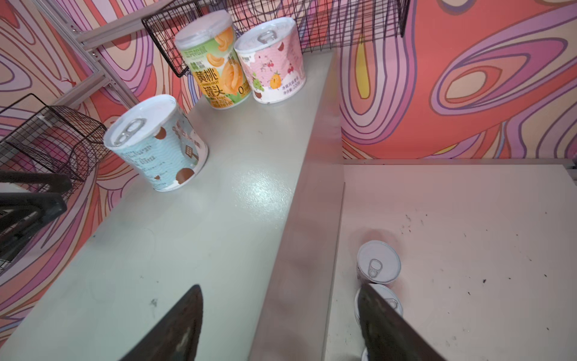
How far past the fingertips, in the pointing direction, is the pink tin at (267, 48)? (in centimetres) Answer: 18.9 cm.
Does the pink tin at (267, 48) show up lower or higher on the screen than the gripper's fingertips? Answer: Higher.
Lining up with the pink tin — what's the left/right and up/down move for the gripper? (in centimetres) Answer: 0.7 cm to the left / 10.8 cm up.
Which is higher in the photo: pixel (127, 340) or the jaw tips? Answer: The jaw tips.
